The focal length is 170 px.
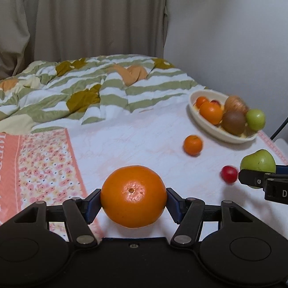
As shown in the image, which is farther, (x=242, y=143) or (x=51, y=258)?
(x=242, y=143)

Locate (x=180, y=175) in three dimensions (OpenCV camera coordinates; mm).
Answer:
(61, 52, 268)

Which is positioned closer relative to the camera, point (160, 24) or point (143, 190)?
point (143, 190)

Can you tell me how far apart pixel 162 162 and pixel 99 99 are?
1.557 ft

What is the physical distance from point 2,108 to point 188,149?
32.39 inches

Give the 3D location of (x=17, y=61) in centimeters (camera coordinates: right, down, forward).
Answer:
(-88.0, -61.2, 80.3)

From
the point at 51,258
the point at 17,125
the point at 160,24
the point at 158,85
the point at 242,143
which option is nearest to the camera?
the point at 51,258

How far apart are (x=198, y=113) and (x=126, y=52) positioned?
4.181 feet

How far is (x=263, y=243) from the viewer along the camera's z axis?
46mm

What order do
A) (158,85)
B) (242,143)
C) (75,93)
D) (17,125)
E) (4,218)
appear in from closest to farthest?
(4,218) → (242,143) → (17,125) → (75,93) → (158,85)

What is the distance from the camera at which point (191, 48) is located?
1.061 metres

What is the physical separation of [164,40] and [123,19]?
407 mm

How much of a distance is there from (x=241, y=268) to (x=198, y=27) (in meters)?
1.287

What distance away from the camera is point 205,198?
0.796 feet

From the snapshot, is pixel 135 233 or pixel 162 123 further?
pixel 162 123

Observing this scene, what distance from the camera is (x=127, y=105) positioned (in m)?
0.700

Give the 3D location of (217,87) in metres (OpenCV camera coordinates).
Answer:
(0.506, -0.387, 1.006)

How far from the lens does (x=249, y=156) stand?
18.3 centimetres

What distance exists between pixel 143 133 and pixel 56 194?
195 mm

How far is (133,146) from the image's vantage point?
0.298m

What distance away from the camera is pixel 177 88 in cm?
86.6

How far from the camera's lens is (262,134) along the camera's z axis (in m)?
0.389

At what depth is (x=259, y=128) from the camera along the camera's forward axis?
32.5 cm
